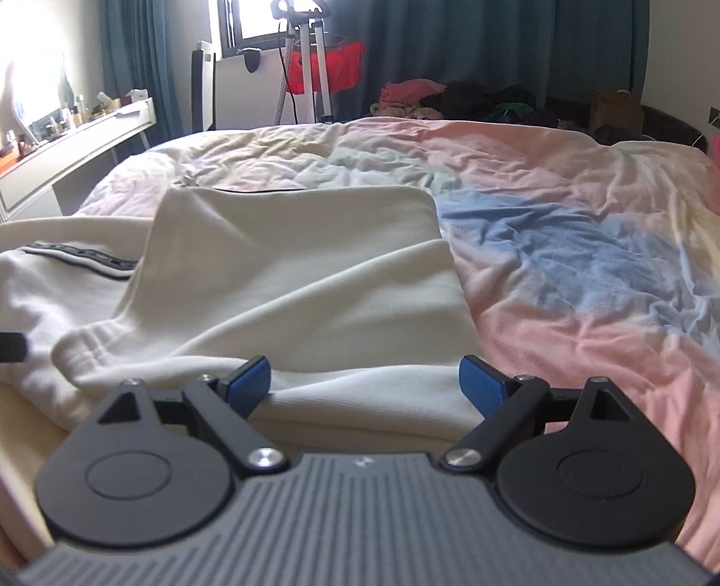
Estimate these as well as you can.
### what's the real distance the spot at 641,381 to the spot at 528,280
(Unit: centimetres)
Roughly 14.1 centimetres in a straight line.

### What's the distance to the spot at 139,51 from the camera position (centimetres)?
Estimated at 122.7 centimetres.

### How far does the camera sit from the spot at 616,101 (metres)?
Roughly 1.064 metres.

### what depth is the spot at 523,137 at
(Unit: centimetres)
Estimated at 54.7 centimetres.

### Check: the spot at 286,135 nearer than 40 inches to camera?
yes

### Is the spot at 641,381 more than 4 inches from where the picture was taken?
yes

